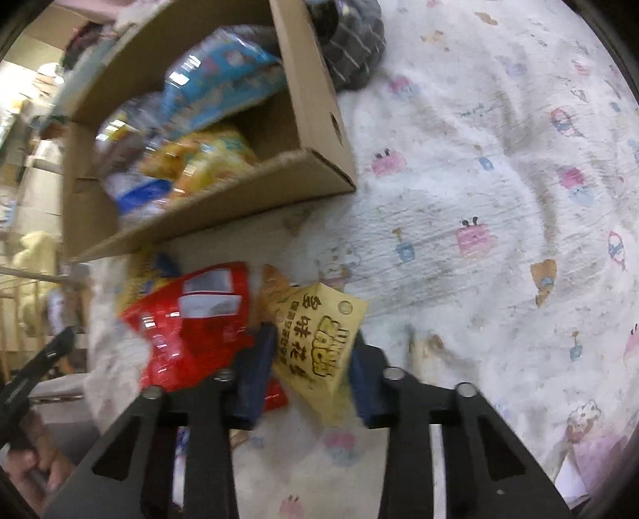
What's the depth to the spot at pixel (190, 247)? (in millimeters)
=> ~189 mm
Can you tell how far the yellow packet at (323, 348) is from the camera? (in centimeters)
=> ~9.7 cm
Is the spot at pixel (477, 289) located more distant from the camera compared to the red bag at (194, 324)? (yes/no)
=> no
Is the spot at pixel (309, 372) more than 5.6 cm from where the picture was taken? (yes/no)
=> yes
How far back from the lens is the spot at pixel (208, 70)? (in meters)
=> ~0.108 m
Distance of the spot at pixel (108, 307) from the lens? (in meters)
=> ~0.237 m
